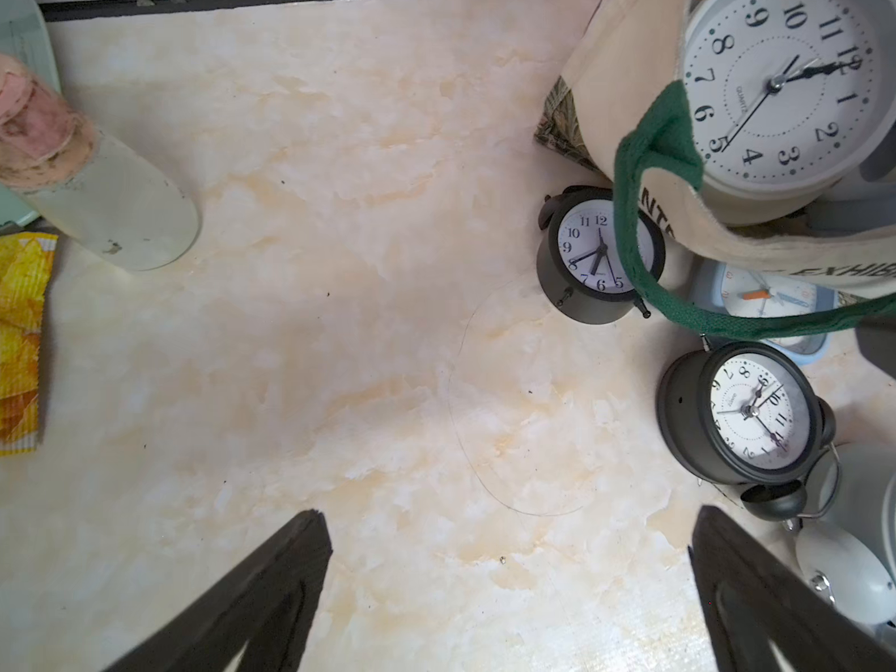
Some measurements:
Quick one: is the gripper right or left of the white alarm clock at (799, 63) in the frame?
left

In which horizontal direction in the image should the gripper be moved to line up with the light blue alarm clock at (739, 292)?
right

Will moving the gripper forward by 300 millimetres undershoot the white alarm clock at (799, 63) at the fingertips? Return a boolean.
false

Does the small black clock at (746, 425) need to be pushed right or left to be horizontally centred in the photo?
left

Looking at the light blue alarm clock at (739, 292), would the white alarm clock at (799, 63) have to come closer to the camera or go farther from it to end up there?
farther

